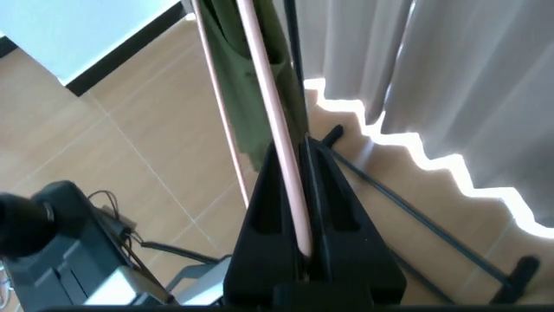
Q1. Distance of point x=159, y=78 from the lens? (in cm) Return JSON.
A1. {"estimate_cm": 146.2}

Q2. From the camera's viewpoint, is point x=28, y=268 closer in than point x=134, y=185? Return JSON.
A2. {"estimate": true}

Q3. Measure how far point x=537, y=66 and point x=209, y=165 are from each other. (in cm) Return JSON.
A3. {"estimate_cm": 105.8}

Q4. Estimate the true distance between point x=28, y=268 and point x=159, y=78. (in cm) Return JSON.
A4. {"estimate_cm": 121.4}

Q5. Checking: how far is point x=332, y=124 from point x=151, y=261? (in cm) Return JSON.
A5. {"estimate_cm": 89.8}

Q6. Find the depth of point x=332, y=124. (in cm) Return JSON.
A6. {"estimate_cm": 114.0}

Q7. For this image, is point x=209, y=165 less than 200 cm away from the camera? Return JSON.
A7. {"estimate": true}

